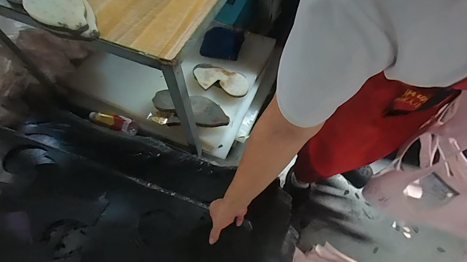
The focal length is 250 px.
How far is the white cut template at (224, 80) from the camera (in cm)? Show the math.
Endpoints: (193, 73), (249, 87)
True span ≈ 21.9 cm
Apparent span = √((249 − 193)² + (87 − 73)²) = 58 px
Depth = focal length × true span / apparent span = 250 × 21.9 / 58 = 94.4 cm
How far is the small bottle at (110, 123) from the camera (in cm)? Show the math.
Endpoints: (88, 115), (137, 127)
True span ≈ 17.9 cm
Apparent span = √((137 − 88)² + (127 − 115)²) = 50 px
Depth = focal length × true span / apparent span = 250 × 17.9 / 50 = 89.5 cm
